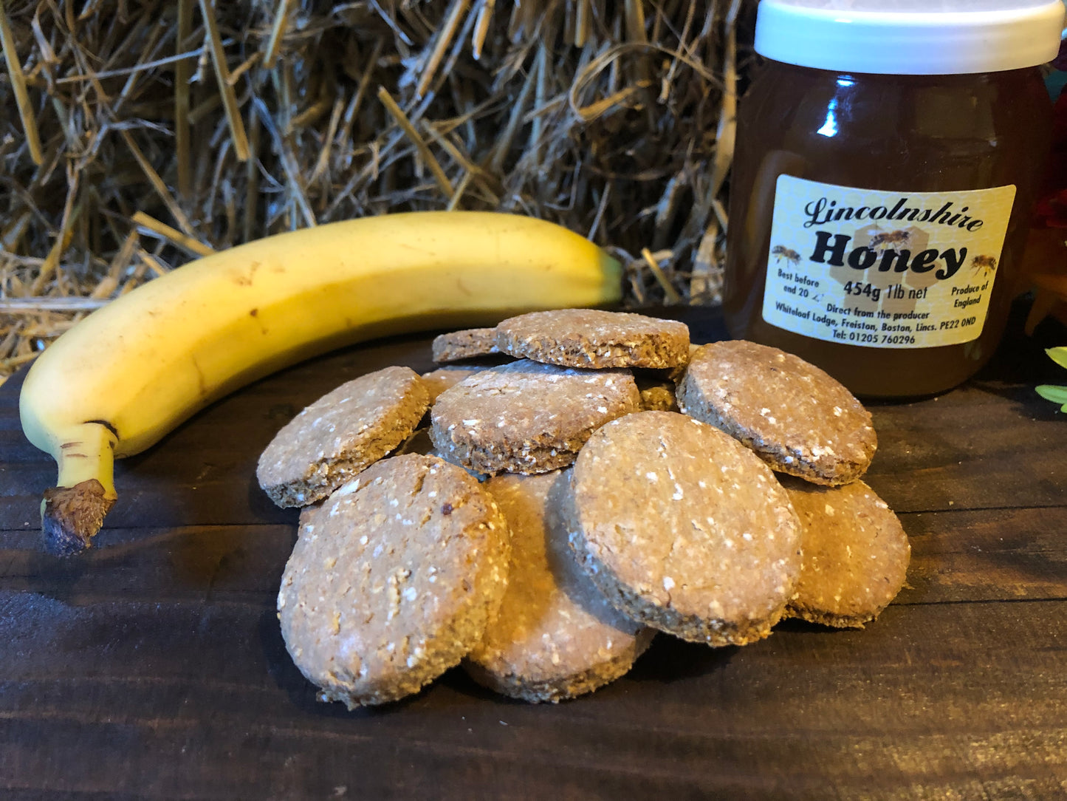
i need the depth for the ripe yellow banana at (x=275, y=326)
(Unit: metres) Around 0.287 metres.
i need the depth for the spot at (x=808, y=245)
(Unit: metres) Around 0.250 metres.
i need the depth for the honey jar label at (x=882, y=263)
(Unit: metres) Around 0.244 metres.
